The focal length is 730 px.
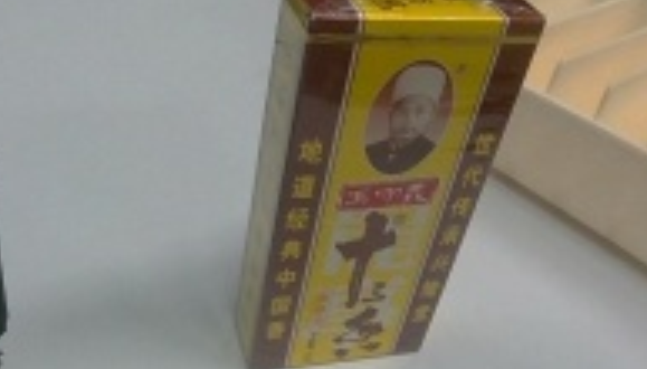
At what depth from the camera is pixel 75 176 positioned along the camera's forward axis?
11.44 inches

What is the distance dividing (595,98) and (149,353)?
0.232 metres

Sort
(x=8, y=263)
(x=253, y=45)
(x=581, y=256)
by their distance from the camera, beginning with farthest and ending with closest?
(x=253, y=45), (x=581, y=256), (x=8, y=263)

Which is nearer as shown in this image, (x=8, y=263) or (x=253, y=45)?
(x=8, y=263)

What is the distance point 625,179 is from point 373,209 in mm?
133

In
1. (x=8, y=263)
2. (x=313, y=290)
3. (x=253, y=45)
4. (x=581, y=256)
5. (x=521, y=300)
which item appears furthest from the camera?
(x=253, y=45)

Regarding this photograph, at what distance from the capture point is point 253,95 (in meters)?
0.364

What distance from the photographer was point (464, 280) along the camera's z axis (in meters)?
0.282

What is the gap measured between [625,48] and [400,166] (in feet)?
0.664

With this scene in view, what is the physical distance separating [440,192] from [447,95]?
0.106ft

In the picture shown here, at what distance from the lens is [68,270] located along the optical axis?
0.250 m

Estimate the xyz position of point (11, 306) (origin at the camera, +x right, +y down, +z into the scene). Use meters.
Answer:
(-0.102, 0.040, 0.232)

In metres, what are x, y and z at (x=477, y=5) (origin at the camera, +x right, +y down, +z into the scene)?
(0.037, -0.043, 0.177)

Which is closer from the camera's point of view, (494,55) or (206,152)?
(494,55)

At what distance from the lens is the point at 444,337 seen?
25.6 cm

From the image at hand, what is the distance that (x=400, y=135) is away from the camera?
186 millimetres

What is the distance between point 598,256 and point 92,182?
0.210m

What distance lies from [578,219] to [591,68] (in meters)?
0.070

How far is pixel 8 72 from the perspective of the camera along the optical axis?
0.342m

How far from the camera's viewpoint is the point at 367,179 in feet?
0.629

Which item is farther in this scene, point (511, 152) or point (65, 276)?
point (511, 152)

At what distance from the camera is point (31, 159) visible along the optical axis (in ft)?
0.963

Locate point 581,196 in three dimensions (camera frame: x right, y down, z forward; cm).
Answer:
(10.6, 0.5, 30.5)
